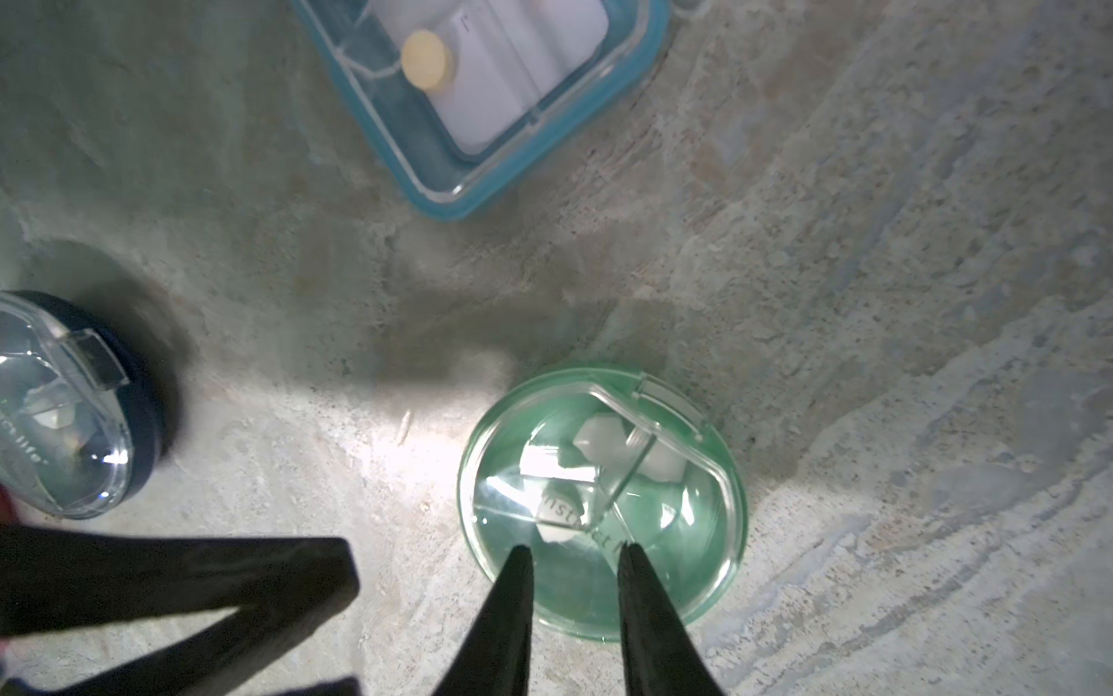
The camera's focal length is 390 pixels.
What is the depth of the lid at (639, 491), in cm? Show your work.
True size ~ 7.9 cm
Opposite edges: (464, 534), (735, 469)
Apparent size = sqrt((735 - 464)**2 + (534 - 469)**2) = 279 px
Depth = focal length * true size / apparent size = 390 * 7.9 / 279 = 11.0 cm
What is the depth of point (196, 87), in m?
0.11
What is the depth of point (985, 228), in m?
0.09
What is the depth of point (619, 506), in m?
0.11
